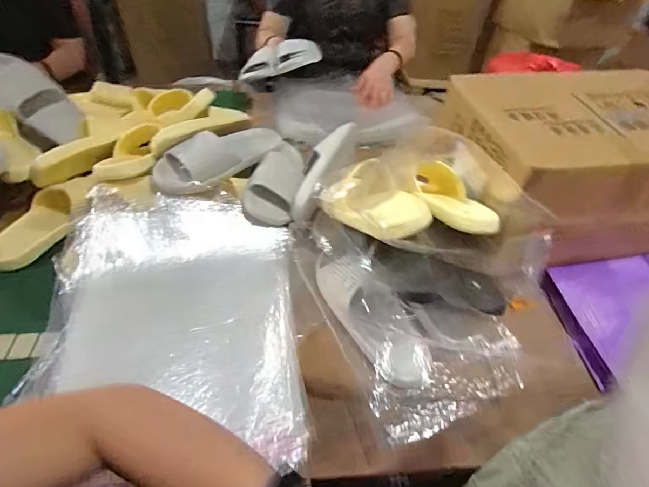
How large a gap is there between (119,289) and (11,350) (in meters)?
0.156

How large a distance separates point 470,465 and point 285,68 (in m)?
0.856

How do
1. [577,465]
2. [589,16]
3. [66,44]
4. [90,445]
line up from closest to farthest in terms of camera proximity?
[90,445], [577,465], [66,44], [589,16]

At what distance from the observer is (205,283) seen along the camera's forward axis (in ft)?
1.983

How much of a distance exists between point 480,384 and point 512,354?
0.069m

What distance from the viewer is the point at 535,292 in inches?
25.55

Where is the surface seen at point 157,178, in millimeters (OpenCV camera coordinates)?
(-278, -107, 647)

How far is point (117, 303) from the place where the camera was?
21.30 inches

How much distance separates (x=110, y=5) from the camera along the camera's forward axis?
1974 millimetres

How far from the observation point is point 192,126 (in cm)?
70.8

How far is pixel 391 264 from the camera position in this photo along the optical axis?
0.558 metres

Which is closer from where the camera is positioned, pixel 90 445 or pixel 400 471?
pixel 90 445

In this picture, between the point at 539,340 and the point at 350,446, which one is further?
the point at 539,340

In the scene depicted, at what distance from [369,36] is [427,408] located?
1.099m

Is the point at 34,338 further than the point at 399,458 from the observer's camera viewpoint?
Yes

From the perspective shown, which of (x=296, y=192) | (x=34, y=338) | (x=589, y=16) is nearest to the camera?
(x=34, y=338)

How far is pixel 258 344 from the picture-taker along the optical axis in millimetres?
554

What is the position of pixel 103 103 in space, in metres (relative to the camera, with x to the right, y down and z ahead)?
(-0.508, -0.323, 0.895)

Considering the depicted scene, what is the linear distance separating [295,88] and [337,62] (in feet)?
0.744

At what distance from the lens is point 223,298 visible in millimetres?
593

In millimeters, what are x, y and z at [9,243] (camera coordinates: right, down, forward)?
(-511, 0, 630)

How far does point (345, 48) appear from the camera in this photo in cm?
118.7

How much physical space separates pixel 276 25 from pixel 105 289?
3.218 feet
